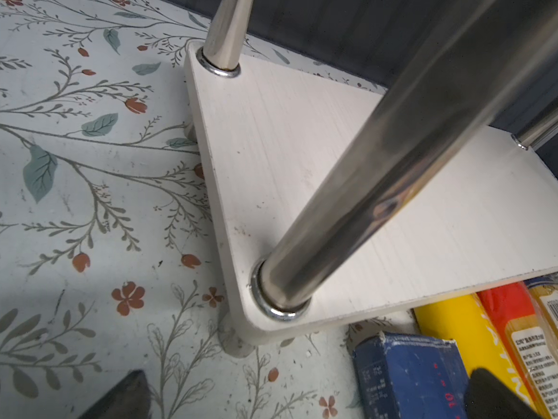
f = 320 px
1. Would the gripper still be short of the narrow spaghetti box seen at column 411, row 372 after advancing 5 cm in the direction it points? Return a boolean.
True
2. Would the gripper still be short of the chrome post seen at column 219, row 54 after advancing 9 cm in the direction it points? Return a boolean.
True
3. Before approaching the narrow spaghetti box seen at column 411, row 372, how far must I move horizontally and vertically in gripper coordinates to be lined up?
In the gripper's own frame, pointing the fingers straight at the narrow spaghetti box seen at column 411, row 372 calls for a shift of 0.063 m right and 0.082 m down.
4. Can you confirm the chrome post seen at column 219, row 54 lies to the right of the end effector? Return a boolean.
False
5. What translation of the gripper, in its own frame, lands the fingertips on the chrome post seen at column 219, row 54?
The fingertips will meet the chrome post seen at column 219, row 54 after a gripper-frame move of 0.056 m left, 0.074 m up and 0.172 m forward.
